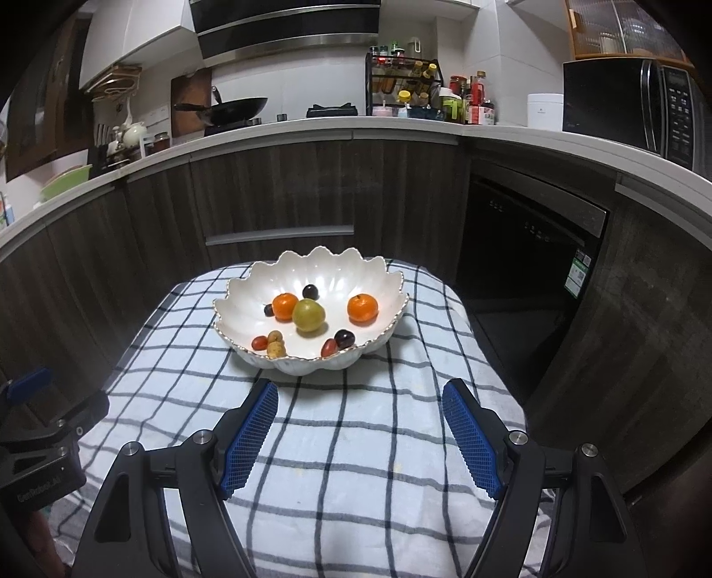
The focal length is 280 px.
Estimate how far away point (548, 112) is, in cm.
56.1
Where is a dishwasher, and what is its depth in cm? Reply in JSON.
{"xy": [530, 249], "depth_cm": 54.1}
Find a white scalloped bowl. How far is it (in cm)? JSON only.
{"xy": [249, 307], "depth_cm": 42.4}
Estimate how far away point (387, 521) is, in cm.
18.6
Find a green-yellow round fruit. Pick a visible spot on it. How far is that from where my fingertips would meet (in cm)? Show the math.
Where the fingertips would meet: pixel (362, 381), depth ≈ 12.9 cm
Green-yellow round fruit: pixel (308, 315), depth ≈ 37.3 cm
Forward = object depth - fingertip depth = 37.3 - 12.9 = 24.4 cm
Right of the fingertips ≈ -7.2 cm
Down from the fingertips ≈ -2.4 cm
Total distance = sqrt(forward^2 + right^2 + down^2) = sqrt(24.4^2 + (-7.2)^2 + (-2.4)^2) = 25.6 cm
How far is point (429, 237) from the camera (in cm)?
97.7
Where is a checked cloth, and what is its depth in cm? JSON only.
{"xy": [356, 445], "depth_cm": 25.8}
